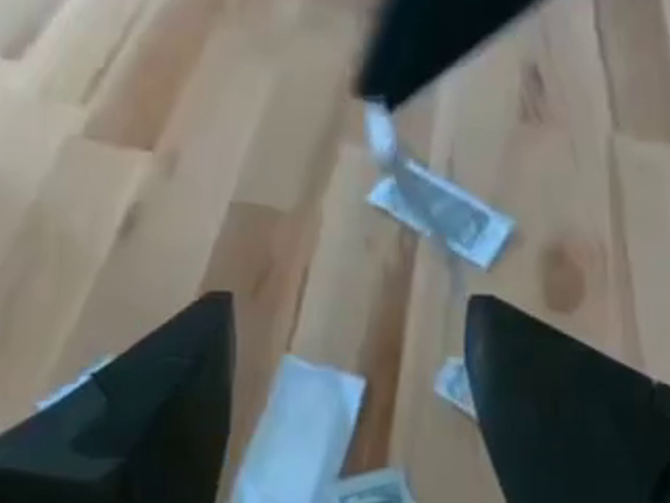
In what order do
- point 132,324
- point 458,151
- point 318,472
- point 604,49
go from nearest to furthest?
point 318,472 → point 132,324 → point 458,151 → point 604,49

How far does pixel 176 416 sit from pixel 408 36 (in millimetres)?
94

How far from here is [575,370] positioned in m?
0.081

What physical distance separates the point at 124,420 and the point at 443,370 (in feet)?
0.727

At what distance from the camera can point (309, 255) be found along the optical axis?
0.300 metres

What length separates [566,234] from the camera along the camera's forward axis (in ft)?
1.044

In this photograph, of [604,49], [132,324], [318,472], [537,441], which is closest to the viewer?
[537,441]

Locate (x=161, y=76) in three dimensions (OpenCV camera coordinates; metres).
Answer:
(-0.094, -0.094, 0.355)

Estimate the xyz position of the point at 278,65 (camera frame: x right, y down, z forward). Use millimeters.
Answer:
(-31, -103, 367)

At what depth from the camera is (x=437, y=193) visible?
32.5cm

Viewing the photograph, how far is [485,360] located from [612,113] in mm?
309

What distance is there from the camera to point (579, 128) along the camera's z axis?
1.175ft

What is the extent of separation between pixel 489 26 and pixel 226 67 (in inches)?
9.92

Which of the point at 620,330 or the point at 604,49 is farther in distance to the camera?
the point at 604,49

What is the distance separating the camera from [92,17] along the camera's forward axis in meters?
0.377

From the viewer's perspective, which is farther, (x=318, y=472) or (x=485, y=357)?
(x=318, y=472)

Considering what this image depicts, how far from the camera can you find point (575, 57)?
39.2 cm

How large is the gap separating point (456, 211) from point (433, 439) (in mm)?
110

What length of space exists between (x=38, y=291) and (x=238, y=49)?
0.176m

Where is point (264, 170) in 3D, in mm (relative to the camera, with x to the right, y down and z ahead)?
(-35, -40, 325)

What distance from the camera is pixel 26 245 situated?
0.289m

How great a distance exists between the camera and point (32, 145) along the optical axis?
320 millimetres

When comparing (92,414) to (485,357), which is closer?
(92,414)
